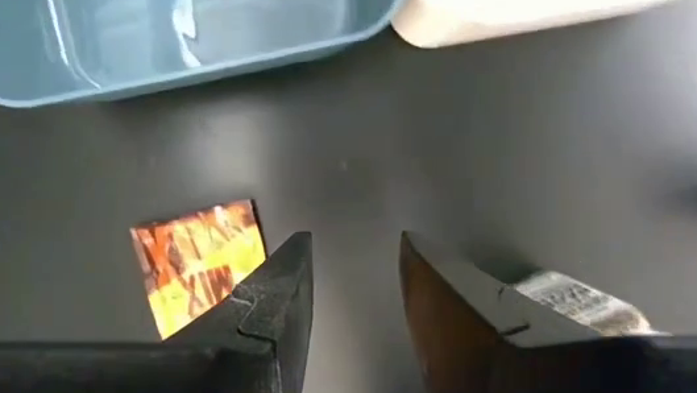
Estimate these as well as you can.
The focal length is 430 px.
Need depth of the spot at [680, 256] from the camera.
approximately 30.0 centimetres
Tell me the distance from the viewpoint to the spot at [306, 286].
approximately 8.5 centimetres
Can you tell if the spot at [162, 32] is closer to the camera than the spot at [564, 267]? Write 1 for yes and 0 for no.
1
